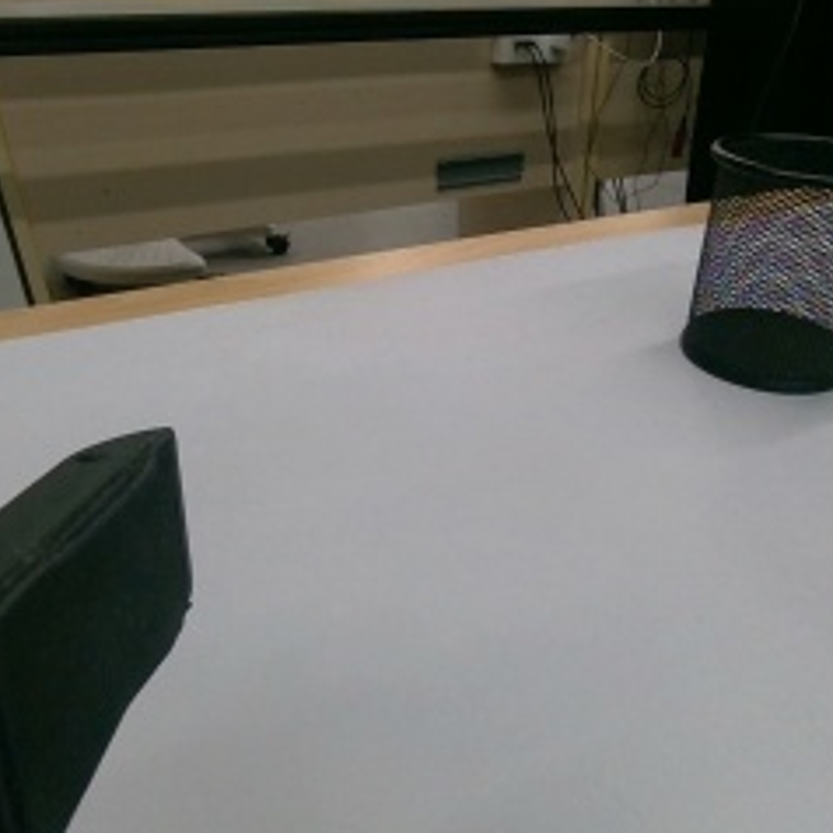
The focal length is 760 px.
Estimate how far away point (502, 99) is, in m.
1.57
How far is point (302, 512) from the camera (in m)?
0.27
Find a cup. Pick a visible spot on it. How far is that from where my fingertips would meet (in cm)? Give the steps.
Where the fingertips would meet: pixel (514, 463), depth: about 11.4 cm
Cup: pixel (810, 197), depth: about 30.2 cm
Forward = object depth - fingertip depth = 30.2 - 11.4 = 18.8 cm
Right of the fingertips: about 13.4 cm
Down from the fingertips: about -9.4 cm
Distance = sqrt(forward^2 + right^2 + down^2) = sqrt(18.8^2 + 13.4^2 + (-9.4)^2) = 24.9 cm
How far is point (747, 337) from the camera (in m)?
0.35
